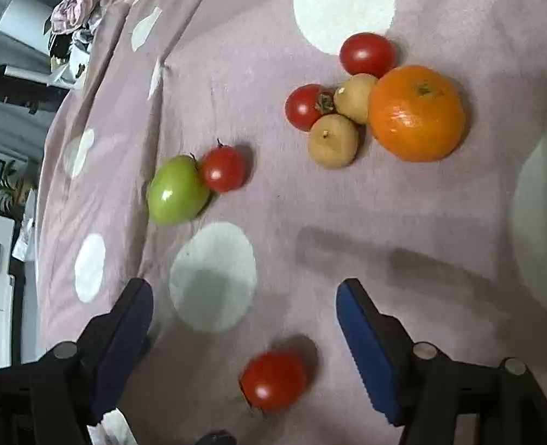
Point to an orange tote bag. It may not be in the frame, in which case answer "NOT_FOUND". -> NOT_FOUND
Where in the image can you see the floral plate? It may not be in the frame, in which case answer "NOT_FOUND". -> NOT_FOUND
is there an orange here -> Yes
What depth would a depth sensor at the camera report for the green fruit (metres)? Reply in plain English. It may not be in the frame, in which case answer "NOT_FOUND". -> The camera depth at the green fruit is 0.20 meters.
Quick sanity check: the spot at (74, 88) more than 0.2 meters out from the camera? -> Yes
